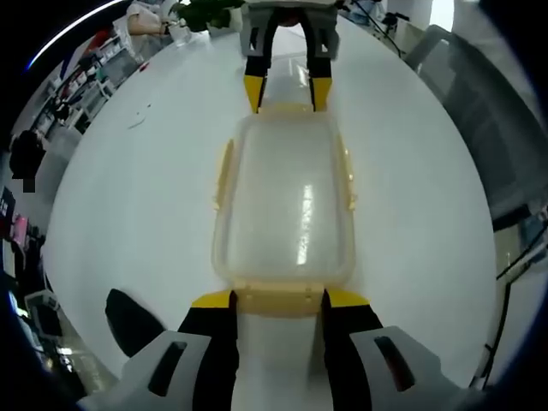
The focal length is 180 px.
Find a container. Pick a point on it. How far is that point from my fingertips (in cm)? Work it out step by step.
Where the fingertips would meet: at (274, 276), depth ≈ 12.4 cm
Container: at (286, 199), depth ≈ 14.9 cm
Ahead = object depth - fingertip depth = 14.9 - 12.4 = 2.5 cm
Right of the fingertips ≈ 0.9 cm
Down from the fingertips ≈ -5.6 cm
Total distance = √(ahead² + right² + down²) = √(2.5² + 0.9² + (-5.6)²) = 6.2 cm
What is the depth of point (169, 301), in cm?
12.7
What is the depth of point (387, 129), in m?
0.173
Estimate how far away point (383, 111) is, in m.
0.185
